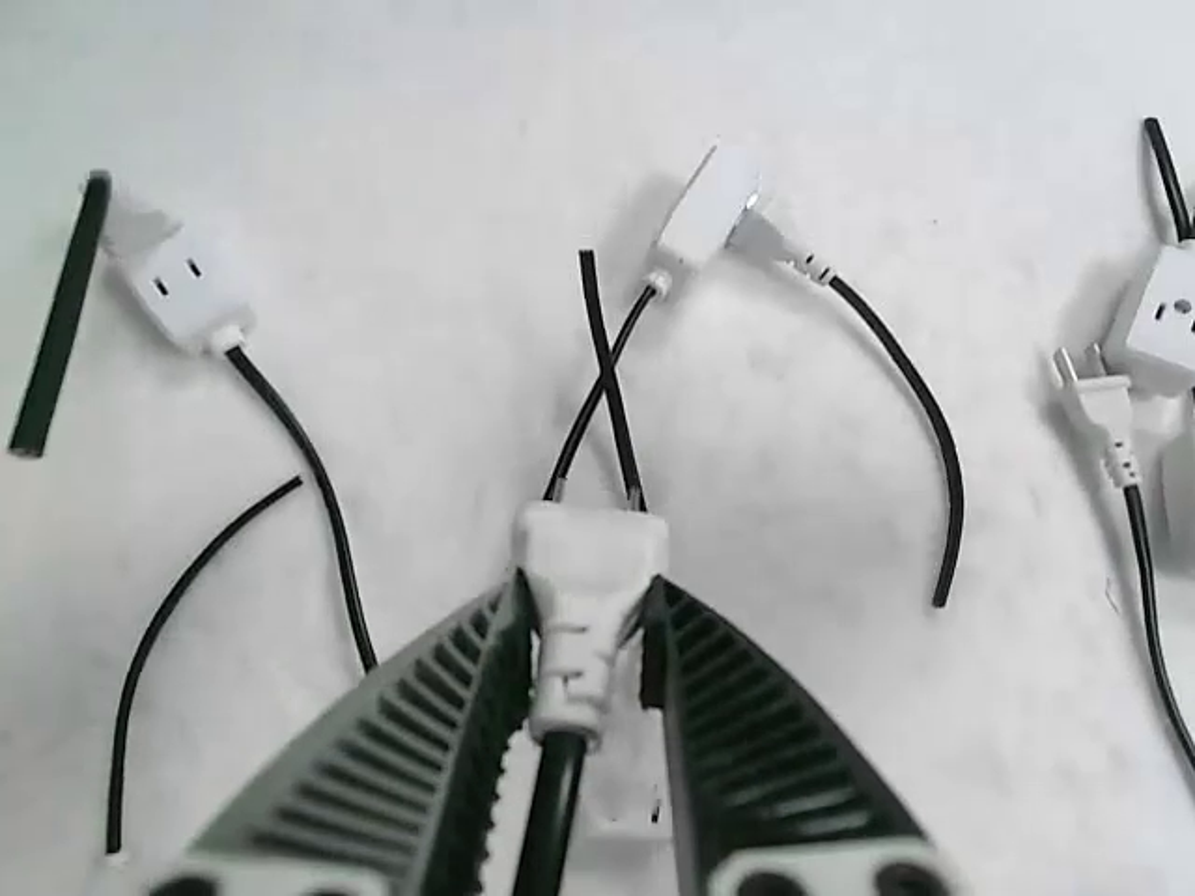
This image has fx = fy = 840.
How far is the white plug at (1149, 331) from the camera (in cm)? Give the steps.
Actual size: about 4.3 cm
Edge pixels: (1149, 269), (1149, 391)
Size in the image = 391 - 269 = 122 px
Depth = focal length * actual size / size in the image = 840 * 4.3 / 122 = 29.6 cm
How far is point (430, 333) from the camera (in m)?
0.29
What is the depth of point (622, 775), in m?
0.25
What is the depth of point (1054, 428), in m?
0.29
